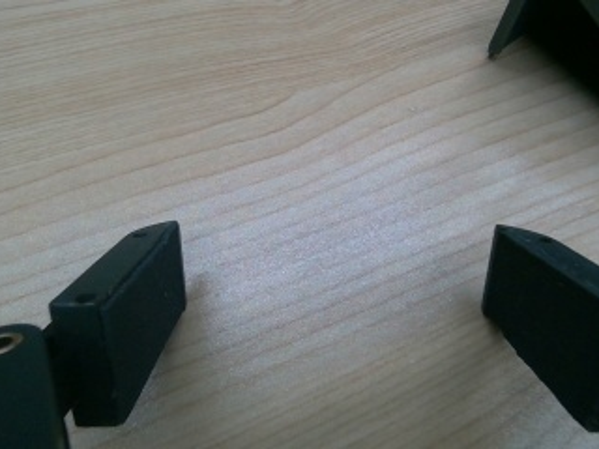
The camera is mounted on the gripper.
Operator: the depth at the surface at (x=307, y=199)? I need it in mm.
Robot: It's 122 millimetres away.
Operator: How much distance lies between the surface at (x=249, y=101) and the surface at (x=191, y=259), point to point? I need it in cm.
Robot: My estimate is 6 centimetres.
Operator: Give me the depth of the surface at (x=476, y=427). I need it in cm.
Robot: 9 centimetres.
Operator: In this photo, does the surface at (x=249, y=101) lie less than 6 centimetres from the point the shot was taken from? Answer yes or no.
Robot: no
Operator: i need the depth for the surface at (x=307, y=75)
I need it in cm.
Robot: Estimated at 15 centimetres.
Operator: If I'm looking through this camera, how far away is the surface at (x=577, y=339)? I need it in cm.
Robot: Estimated at 7 centimetres.
